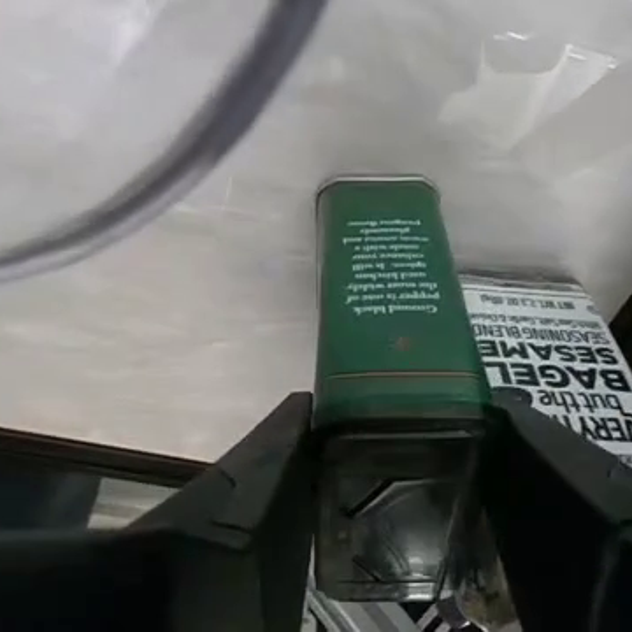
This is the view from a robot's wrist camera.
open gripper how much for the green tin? My estimate is 2.8 centimeters.
